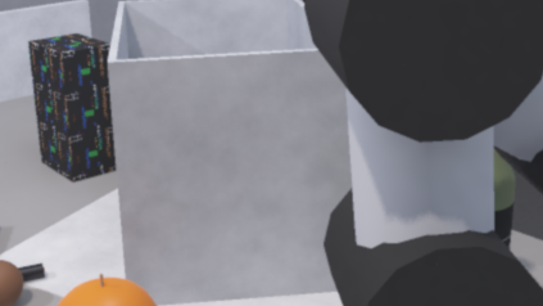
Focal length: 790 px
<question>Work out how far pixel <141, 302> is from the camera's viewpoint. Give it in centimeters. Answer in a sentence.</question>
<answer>The distance between the camera and pixel <141, 302> comes out to 57 cm.</answer>
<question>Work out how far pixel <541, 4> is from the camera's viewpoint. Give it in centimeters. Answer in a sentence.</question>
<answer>The distance between the camera and pixel <541, 4> comes out to 37 cm.</answer>
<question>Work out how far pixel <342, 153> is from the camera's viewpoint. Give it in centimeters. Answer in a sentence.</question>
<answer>The distance between the camera and pixel <342, 153> comes out to 67 cm.</answer>
